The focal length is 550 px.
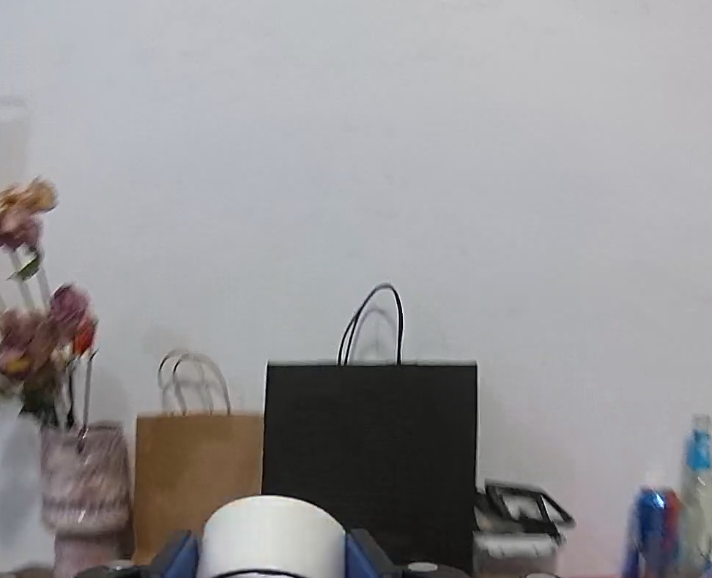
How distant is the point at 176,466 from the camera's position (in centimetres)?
68.3

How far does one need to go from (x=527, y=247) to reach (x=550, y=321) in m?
0.11

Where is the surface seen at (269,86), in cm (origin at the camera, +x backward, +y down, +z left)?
(-84.3, -33.6, 12.7)

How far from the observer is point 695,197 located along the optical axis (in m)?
0.73

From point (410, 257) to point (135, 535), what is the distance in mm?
558

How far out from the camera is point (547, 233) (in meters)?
0.74

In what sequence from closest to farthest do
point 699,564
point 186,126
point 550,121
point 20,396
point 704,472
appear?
point 699,564 → point 704,472 → point 20,396 → point 550,121 → point 186,126

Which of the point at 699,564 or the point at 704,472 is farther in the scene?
the point at 704,472

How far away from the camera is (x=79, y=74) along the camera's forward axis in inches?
35.84

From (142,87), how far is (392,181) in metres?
0.48

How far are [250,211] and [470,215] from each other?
1.044 feet

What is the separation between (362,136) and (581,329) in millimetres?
415

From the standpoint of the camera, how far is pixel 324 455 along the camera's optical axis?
612 mm

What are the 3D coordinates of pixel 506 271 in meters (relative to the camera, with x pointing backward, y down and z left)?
(-0.740, -0.030, -0.208)

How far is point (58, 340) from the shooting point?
61.1 centimetres

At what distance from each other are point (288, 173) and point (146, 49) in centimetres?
40.6

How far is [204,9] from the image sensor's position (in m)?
0.90

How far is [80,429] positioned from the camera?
2.117 feet

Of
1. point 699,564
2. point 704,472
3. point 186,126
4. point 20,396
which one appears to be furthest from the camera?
point 186,126

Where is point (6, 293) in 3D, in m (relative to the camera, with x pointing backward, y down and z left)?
(-0.814, -0.019, 0.599)

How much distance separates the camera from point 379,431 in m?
0.61

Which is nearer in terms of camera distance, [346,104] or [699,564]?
[699,564]

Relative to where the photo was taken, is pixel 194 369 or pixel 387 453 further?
pixel 194 369
